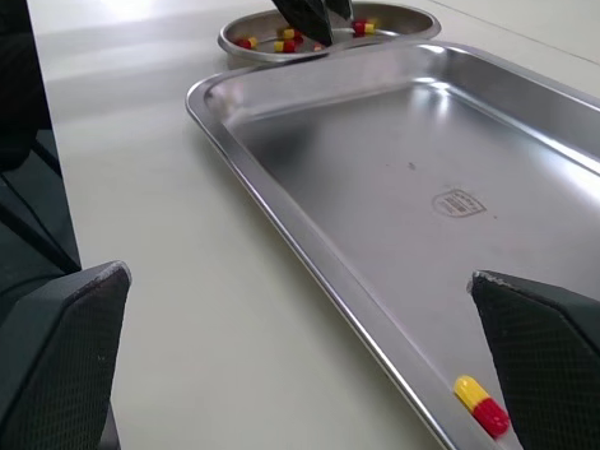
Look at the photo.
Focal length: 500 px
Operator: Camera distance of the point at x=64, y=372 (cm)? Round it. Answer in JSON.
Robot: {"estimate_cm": 7}
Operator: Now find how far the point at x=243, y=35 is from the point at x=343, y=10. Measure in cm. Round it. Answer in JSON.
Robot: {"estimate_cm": 8}
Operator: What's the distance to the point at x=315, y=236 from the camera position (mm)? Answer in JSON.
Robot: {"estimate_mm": 196}
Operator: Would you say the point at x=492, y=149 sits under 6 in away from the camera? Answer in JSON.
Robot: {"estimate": false}
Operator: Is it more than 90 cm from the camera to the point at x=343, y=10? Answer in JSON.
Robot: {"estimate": false}
